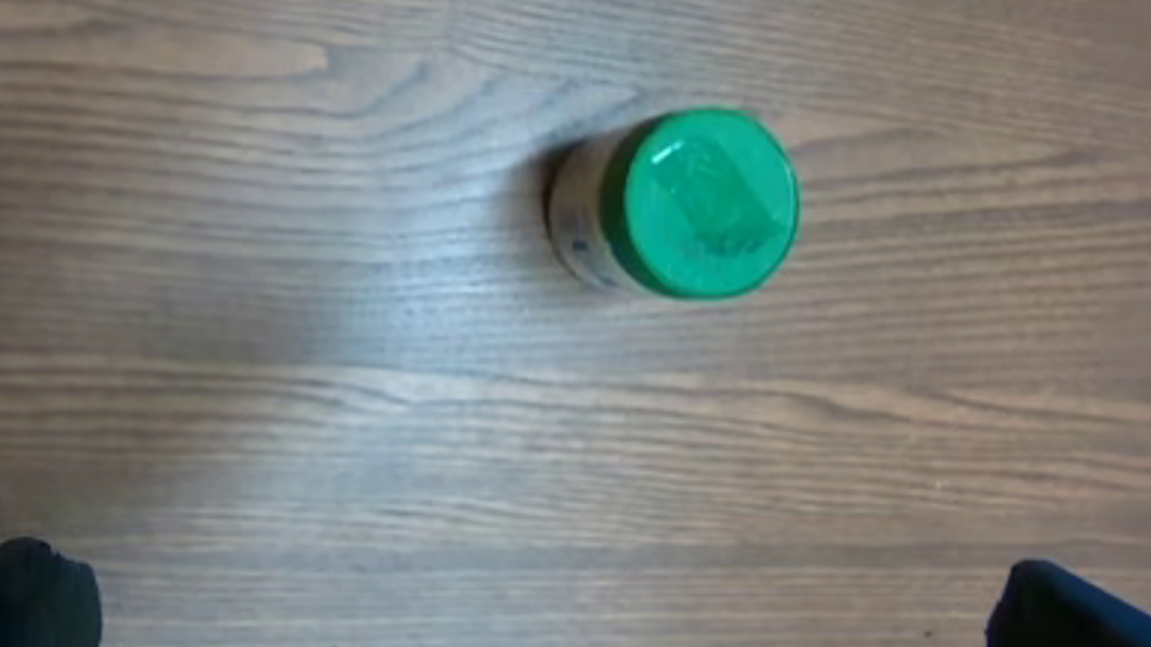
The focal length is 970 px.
Teleop here, how wide is the green-lidded jar so I can set the jaws, in cm?
6.0cm
